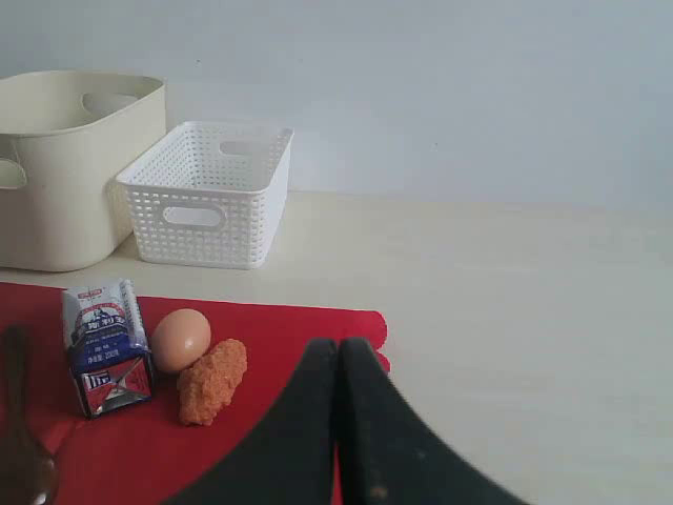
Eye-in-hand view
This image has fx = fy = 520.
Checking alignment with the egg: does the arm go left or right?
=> Left
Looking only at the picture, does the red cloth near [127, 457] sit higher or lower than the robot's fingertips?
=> Lower
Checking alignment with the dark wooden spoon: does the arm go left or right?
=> Left
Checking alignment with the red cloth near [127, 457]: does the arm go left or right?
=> Left
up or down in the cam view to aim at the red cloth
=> Down
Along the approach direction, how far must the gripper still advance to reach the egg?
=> Roughly 22.5cm
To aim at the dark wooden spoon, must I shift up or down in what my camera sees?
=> Down
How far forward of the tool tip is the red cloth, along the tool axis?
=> Roughly 15.6cm
